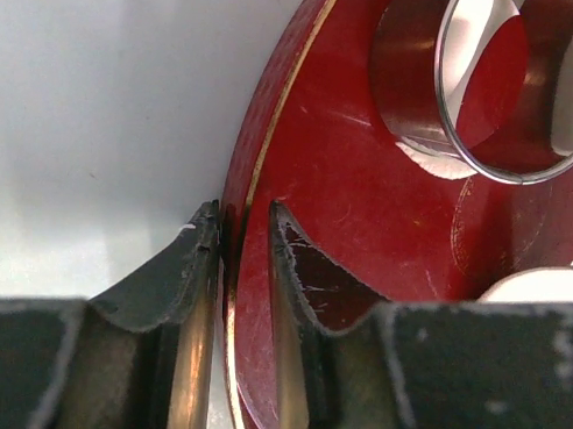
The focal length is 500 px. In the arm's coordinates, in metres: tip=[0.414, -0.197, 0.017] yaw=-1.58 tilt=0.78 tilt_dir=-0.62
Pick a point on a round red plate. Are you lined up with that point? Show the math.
Round red plate: at (430, 234)
Going straight down, the gripper lands at: (235, 210)
Offset right in the picture: about 0.086 m
Offset up in the picture: about -0.026 m
Picture right, in the arm's axes = (cos(yaw), sin(yaw)) = (cos(-1.58), sin(-1.58)) = (-0.009, -1.000)
Picture up, in the arm's axes = (-sin(yaw), cos(yaw)) = (1.000, -0.009)
Move = offset right * picture right + offset up * picture up = 0.086 * (-0.009, -1.000) + (-0.026) * (1.000, -0.009) = (-0.027, -0.086) m
Goal = tip + move = (0.414, -0.197) + (-0.027, -0.086) = (0.387, -0.283) m
Length of the move = sqrt((-0.027)^2 + (-0.086)^2) = 0.090 m
Lined up (within 0.02 m)? 0.090 >= 0.02, so no
